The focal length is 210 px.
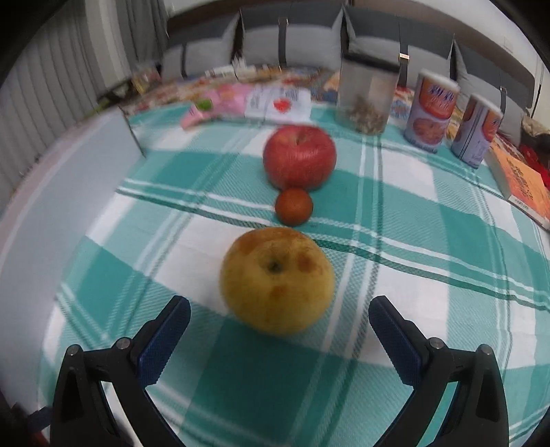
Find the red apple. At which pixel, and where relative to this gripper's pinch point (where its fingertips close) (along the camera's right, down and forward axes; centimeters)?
(300,156), offset (1.7, -10.1, 3.3)

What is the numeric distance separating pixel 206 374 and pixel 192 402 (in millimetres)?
26

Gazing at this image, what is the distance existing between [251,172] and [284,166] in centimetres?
6.8

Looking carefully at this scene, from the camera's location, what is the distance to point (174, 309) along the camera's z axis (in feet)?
0.30

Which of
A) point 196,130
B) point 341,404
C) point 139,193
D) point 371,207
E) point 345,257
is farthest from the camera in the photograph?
point 196,130

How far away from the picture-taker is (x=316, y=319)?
4.12 inches

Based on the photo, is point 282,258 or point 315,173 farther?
point 315,173

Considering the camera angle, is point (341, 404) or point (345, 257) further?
point (345, 257)

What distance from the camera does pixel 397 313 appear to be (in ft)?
0.28

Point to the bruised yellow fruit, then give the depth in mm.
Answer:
(276, 280), 100 mm

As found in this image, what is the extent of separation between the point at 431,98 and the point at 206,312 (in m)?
0.35

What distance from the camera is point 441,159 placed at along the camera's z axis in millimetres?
230

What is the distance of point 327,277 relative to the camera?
0.11 metres

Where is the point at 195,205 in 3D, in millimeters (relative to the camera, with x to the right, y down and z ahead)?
(-84, -31, 201)

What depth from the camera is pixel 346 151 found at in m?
0.24

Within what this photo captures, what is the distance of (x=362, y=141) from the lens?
249 mm

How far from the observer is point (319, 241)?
16.7cm

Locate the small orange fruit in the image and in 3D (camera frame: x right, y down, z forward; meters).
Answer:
(294, 207), at (0.013, -0.023, 0.164)

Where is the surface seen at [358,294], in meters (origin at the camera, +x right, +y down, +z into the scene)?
(0.057, 0.041, 0.141)

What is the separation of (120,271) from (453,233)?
1.097 feet

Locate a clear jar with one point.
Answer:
(367, 92)

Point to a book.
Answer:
[518,185]
